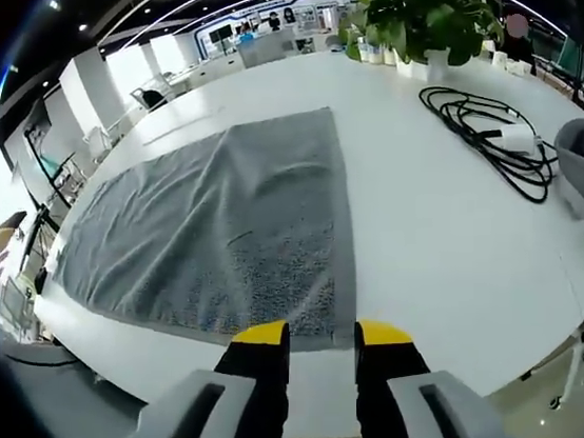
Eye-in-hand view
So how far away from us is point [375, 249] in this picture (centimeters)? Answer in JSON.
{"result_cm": 16.0}
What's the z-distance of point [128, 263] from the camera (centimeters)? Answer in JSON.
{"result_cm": 22.1}
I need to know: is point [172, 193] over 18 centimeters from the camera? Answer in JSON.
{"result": true}
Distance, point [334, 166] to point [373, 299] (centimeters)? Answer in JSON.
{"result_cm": 14.6}
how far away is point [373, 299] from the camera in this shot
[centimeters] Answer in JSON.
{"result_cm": 13.7}
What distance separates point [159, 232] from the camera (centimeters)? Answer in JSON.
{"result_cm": 23.9}
